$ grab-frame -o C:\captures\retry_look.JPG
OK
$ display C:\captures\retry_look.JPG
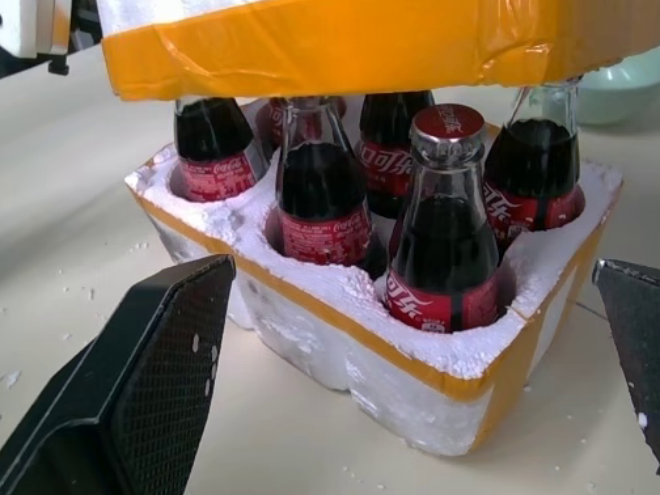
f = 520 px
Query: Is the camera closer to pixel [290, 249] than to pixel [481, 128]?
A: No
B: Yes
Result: A
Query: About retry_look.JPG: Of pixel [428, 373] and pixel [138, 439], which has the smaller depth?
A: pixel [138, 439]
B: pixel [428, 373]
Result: A
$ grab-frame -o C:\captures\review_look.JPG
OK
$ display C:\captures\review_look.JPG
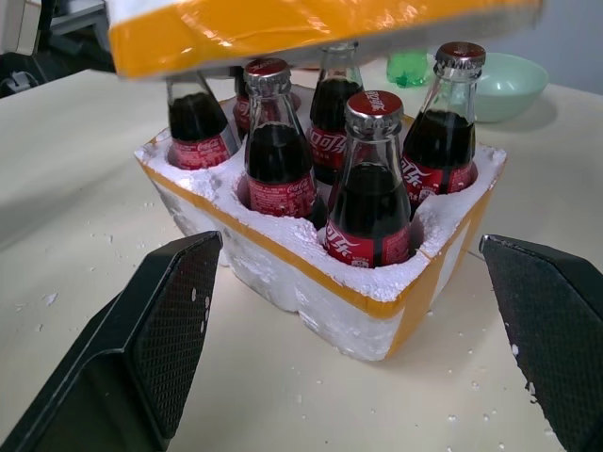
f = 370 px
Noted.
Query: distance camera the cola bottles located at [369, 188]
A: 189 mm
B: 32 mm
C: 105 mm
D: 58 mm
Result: A
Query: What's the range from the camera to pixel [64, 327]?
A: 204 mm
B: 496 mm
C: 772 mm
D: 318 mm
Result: D
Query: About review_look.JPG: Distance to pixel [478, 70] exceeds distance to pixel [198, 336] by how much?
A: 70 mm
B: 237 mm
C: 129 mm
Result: C
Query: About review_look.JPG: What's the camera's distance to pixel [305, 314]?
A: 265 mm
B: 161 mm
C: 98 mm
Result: A
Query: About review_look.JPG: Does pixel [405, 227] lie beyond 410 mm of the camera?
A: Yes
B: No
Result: B
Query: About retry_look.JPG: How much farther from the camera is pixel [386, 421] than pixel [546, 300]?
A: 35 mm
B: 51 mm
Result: B
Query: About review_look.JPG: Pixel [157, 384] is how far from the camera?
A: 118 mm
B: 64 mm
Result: B
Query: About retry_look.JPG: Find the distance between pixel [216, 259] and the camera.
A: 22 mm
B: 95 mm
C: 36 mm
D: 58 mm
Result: B
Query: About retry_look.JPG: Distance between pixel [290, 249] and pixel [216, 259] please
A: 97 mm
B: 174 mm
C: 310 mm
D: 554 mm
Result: B
